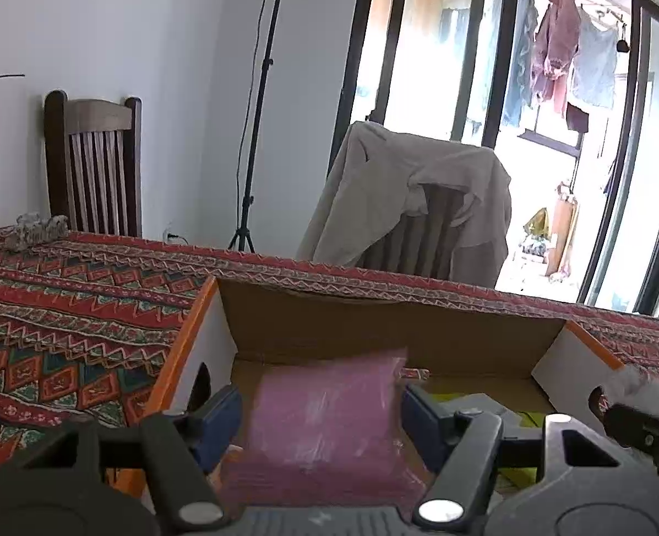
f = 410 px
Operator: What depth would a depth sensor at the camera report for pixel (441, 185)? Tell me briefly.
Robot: About 109.4 centimetres.
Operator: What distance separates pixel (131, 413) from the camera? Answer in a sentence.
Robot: I'd estimate 23.9 centimetres.
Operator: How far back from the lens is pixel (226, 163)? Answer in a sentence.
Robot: I'd estimate 173.8 centimetres.
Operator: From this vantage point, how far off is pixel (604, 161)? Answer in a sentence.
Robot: That's 308.4 centimetres.
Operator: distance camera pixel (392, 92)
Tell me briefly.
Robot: Roughly 184.6 centimetres.
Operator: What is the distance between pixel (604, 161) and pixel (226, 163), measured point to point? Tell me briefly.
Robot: About 330.4 centimetres.
